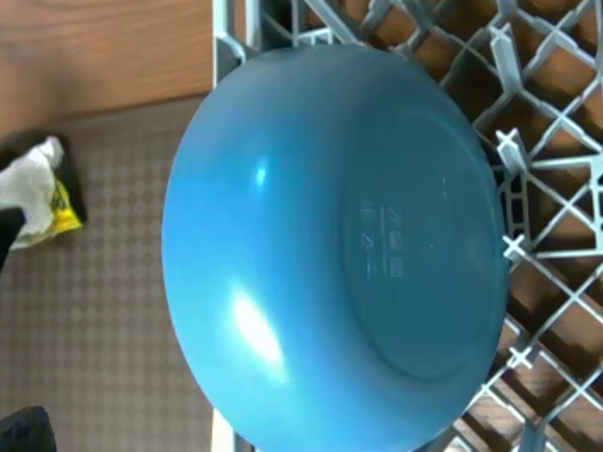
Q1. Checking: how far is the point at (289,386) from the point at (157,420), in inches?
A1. Close to 11.6 in.

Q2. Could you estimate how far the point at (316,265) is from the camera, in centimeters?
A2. Around 19.0 cm.

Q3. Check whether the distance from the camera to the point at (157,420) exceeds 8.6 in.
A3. Yes.

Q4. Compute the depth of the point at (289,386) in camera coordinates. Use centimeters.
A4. The camera is 19.2 cm from the point at (289,386).

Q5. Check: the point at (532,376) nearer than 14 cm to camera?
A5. No.

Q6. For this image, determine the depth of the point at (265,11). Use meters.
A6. Roughly 0.392 m.

